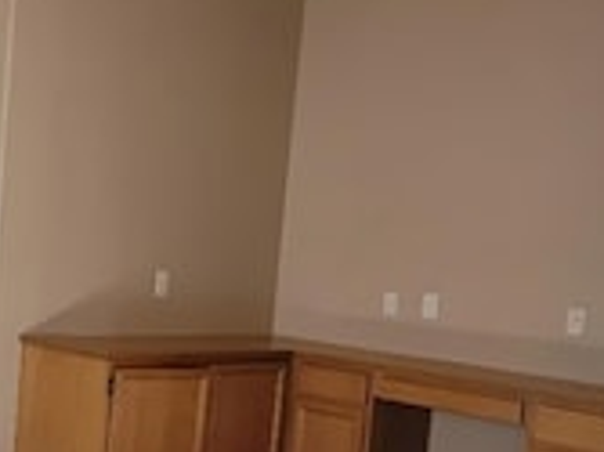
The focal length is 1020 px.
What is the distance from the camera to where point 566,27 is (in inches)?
182

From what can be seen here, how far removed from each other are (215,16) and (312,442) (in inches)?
79.6

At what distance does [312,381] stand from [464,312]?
76 cm

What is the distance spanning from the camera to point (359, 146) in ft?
16.9

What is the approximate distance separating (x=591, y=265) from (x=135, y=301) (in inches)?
76.4

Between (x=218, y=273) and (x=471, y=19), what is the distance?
1.62 m

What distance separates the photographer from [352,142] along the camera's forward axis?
17.0ft

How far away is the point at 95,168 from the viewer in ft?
14.3

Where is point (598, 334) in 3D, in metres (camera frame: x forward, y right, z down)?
(4.46, 1.19, 0.46)

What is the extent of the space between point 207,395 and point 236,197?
1.21 meters

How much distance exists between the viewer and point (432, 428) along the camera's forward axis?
15.7ft

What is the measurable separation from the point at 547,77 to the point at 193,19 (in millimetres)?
1563

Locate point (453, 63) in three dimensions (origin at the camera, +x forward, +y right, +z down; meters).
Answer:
(4.90, 0.65, -0.72)

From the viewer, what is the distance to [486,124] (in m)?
4.79

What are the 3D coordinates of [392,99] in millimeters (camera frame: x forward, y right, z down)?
(5069, 392, -586)

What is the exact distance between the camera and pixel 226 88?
16.3 ft

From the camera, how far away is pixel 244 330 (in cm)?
519

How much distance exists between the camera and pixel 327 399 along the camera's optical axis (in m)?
4.50
